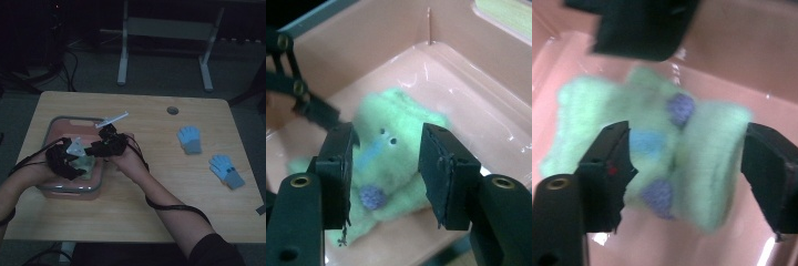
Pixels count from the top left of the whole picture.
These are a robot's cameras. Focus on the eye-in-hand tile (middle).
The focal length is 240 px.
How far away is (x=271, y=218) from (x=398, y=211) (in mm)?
113

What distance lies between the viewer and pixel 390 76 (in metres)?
0.251

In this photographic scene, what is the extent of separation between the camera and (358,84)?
0.251 metres

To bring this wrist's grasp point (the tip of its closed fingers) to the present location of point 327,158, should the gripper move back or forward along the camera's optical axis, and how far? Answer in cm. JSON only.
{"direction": "back", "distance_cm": 3.9}

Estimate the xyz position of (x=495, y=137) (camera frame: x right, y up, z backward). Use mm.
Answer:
(76, -4, -207)

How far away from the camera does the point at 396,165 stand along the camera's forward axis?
15.4 cm

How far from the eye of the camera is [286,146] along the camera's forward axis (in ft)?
0.739

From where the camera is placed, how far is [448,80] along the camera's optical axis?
9.45 inches

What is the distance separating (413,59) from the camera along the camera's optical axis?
10.18 inches

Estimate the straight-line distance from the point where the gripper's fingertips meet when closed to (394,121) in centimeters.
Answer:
5.6

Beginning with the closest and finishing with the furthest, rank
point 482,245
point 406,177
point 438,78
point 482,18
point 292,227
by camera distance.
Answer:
1. point 292,227
2. point 482,245
3. point 406,177
4. point 482,18
5. point 438,78

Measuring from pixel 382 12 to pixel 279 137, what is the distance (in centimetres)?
15.6

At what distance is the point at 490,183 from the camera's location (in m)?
0.074

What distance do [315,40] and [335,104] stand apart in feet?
0.221

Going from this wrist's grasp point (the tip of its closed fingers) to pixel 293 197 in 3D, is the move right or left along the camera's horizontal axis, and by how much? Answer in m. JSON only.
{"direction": "left", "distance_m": 0.019}

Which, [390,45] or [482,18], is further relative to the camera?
[390,45]

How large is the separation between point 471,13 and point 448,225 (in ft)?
0.617

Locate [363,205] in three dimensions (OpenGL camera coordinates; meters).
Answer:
(-0.024, -0.047, -0.154)

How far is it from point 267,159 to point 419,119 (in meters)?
0.156

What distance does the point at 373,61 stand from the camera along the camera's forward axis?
0.249 m

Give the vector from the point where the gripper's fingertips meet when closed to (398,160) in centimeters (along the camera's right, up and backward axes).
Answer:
(0.7, -1.1, -4.3)

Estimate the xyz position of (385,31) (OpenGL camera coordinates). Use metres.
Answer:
(-0.014, 0.098, -0.232)

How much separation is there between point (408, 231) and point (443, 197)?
0.110 metres

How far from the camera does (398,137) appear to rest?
0.161 metres

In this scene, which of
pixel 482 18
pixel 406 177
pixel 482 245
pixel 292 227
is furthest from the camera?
pixel 482 18

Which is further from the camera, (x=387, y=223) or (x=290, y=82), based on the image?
(x=387, y=223)

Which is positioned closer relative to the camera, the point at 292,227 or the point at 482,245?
the point at 292,227
